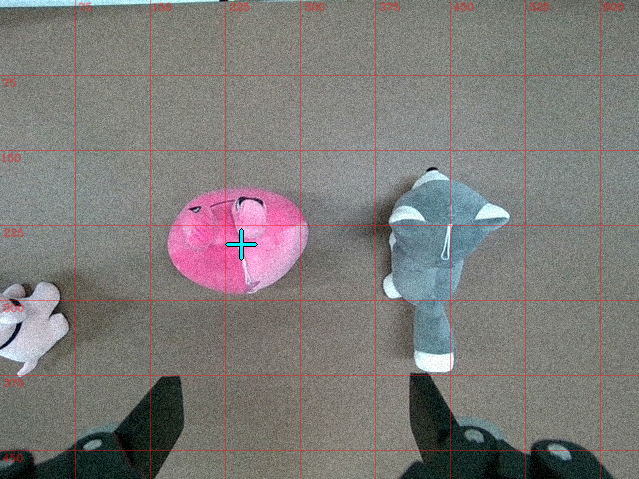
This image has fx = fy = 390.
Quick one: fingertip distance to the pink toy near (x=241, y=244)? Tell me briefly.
32 centimetres, roughly.
